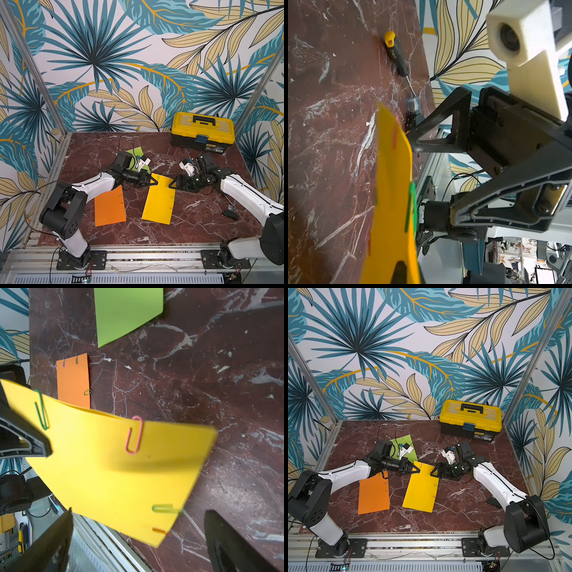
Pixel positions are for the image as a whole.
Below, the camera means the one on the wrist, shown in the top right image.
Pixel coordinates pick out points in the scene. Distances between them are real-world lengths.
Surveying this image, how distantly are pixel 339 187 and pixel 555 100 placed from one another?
0.24m

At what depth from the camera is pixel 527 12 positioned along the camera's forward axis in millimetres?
134

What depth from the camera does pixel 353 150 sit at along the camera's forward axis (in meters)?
0.29

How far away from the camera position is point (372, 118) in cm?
33.6

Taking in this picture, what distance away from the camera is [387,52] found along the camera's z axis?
395 mm

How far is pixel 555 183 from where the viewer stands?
15.2cm

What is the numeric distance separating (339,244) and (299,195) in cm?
8.6

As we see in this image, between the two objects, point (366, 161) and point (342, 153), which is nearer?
point (342, 153)

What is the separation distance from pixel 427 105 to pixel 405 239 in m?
0.54

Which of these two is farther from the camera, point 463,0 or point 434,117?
point 463,0

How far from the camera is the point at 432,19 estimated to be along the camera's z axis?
597 millimetres

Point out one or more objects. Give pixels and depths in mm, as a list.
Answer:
- screwdriver (397, 53): 392 mm

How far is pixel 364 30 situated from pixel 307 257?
297 millimetres

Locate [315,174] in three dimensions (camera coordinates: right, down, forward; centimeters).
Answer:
(-12.5, 3.3, 22.4)

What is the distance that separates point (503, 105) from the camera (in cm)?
20.5

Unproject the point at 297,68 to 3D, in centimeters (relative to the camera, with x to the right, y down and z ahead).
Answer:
(-13.5, -7.0, 20.9)

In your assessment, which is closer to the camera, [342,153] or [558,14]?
[558,14]

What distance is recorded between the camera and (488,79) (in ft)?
2.10
